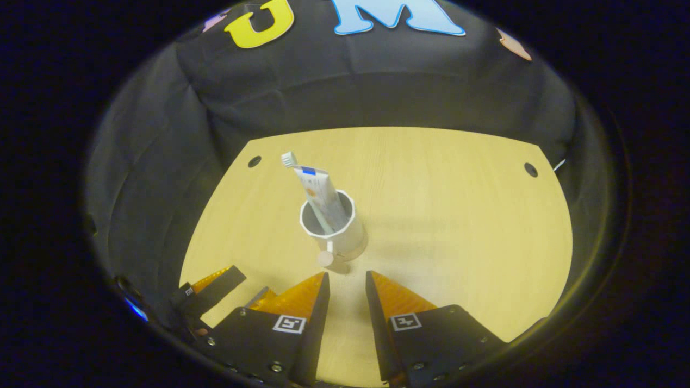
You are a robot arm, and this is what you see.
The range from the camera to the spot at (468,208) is 286 mm.
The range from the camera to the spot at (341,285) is 260 mm.
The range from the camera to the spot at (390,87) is 391 mm.
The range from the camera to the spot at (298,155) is 490 mm.
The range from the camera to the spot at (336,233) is 206 mm.
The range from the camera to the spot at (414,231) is 290 mm.
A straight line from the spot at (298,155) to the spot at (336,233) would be 361 mm long.
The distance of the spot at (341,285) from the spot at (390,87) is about 546 mm.
